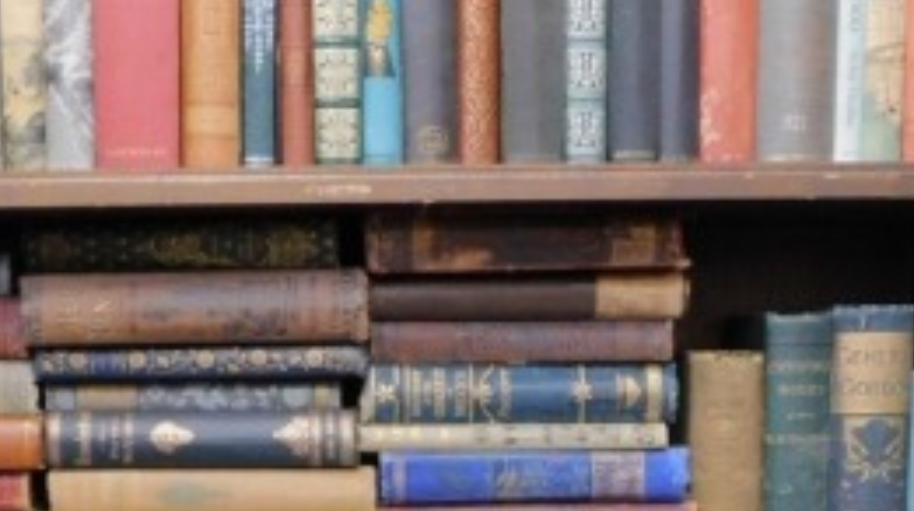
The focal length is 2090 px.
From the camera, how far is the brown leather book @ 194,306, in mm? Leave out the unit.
1241
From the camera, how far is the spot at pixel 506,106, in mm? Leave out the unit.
1217
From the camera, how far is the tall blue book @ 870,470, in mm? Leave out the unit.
1241
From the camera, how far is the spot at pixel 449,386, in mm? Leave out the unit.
1263
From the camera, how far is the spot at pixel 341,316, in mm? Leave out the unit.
1246
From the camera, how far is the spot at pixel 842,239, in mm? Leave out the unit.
1385
